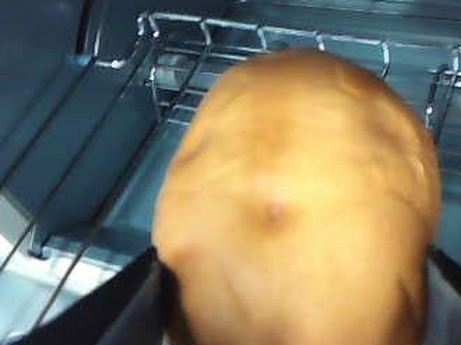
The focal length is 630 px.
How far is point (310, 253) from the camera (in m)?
0.11
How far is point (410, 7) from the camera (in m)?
0.30
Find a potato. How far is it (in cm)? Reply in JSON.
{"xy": [298, 235], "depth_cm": 10.7}
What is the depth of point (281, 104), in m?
0.12
